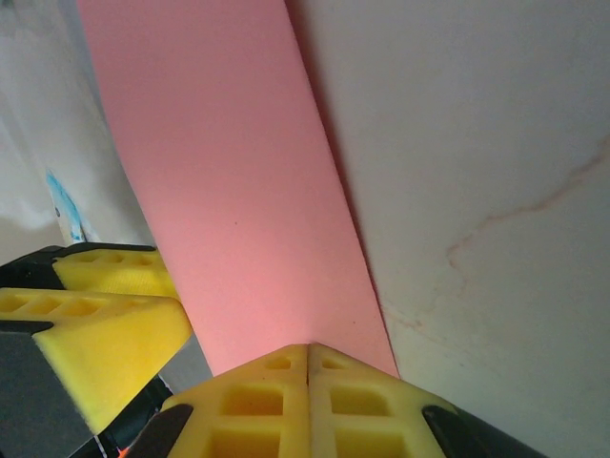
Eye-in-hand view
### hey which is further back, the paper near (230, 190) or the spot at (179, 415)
the paper near (230, 190)

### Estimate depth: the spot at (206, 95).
8.1 cm

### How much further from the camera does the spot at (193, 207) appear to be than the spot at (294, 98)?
5.5 cm

